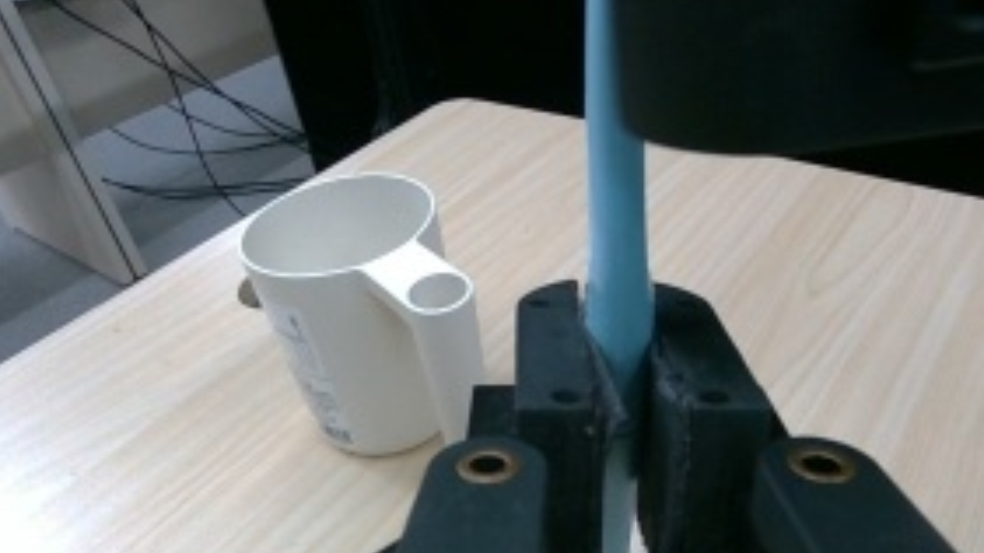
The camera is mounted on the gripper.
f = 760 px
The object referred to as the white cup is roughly 11.5 centimetres long.
